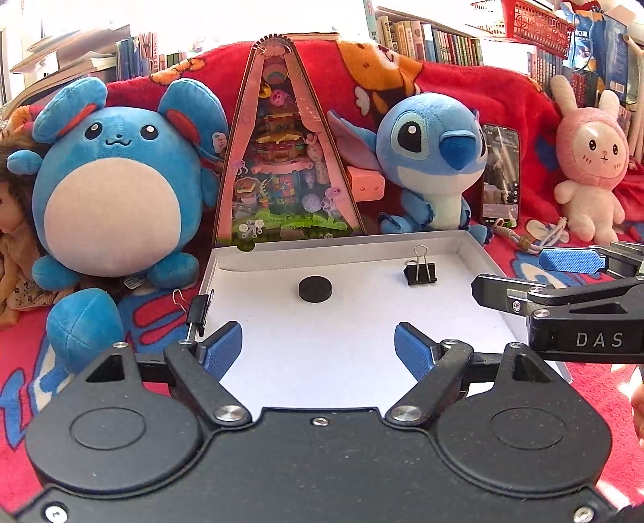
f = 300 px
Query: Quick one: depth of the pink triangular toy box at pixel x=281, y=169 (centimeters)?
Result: 30.0 centimeters, roughly.
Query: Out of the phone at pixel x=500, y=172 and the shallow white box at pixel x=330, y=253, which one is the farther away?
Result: The phone is farther.
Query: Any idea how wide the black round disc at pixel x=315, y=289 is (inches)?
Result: Roughly 1.3 inches.
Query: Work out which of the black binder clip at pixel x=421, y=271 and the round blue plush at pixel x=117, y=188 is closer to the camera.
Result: The round blue plush is in front.
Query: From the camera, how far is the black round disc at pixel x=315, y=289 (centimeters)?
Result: It's roughly 30.0 centimeters from the lens.
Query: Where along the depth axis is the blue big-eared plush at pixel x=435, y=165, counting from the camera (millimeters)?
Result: It's 295 millimeters away.
